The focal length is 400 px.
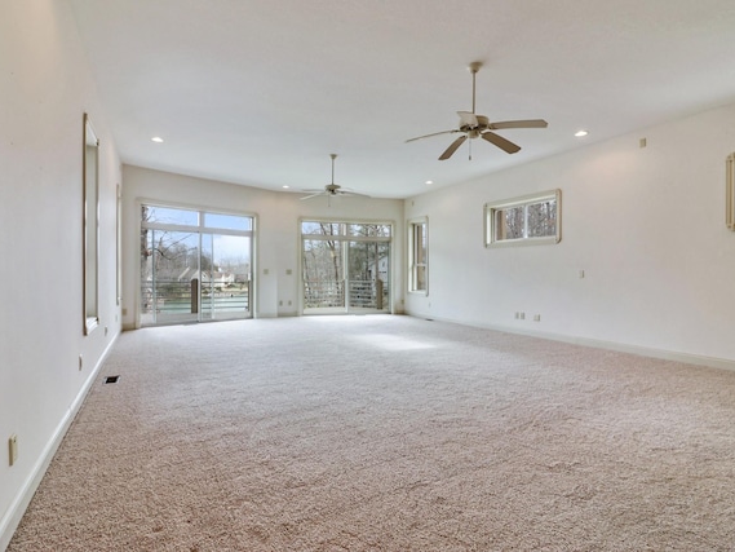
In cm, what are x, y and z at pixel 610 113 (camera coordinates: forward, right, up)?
(485, 293, 197)

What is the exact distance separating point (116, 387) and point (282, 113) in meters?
3.46

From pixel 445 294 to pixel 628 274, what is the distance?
4.07m

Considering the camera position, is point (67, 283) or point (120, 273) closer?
point (67, 283)

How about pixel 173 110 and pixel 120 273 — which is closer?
pixel 173 110

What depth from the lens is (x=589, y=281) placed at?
6123 mm

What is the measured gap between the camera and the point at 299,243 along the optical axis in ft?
32.0

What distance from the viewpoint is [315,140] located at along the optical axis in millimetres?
5832

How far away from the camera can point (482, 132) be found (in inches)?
160

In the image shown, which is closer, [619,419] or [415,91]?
[619,419]

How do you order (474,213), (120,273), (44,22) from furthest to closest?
(474,213)
(120,273)
(44,22)

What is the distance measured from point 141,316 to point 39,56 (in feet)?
20.5

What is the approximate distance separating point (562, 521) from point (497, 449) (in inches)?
28.0

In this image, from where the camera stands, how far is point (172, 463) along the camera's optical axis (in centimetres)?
225

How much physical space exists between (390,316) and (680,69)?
7.39 meters

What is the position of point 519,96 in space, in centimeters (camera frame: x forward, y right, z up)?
(435, 165, 194)

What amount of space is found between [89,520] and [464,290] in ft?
25.1

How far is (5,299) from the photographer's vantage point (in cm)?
174

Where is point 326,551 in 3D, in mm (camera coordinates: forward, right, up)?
(1547, -160, -1062)

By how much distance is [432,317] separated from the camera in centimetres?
963

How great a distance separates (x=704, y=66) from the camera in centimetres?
372

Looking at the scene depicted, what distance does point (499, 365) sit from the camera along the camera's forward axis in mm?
4742

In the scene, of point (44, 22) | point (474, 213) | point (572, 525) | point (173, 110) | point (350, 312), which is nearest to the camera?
point (572, 525)
